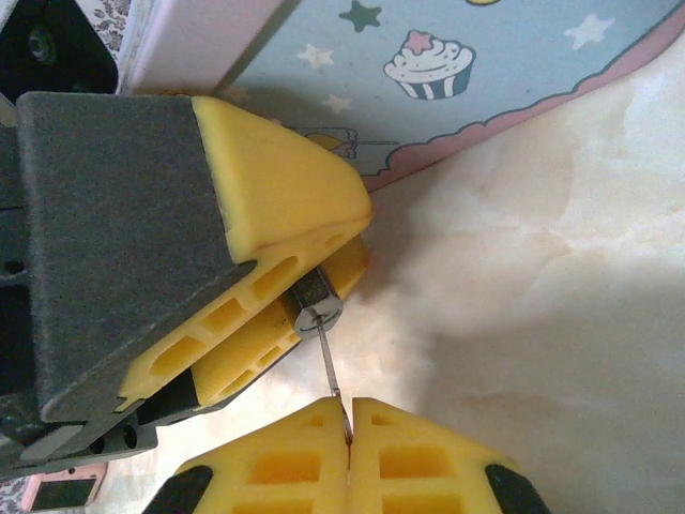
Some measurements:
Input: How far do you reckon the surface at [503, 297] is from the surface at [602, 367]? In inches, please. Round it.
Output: 1
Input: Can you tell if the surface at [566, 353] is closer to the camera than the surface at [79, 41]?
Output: yes
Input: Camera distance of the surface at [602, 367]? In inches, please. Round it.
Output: 3
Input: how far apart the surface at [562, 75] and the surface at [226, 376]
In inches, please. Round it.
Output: 4
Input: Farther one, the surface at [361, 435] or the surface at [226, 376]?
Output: surface at [226, 376]
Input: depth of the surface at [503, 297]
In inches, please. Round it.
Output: 4
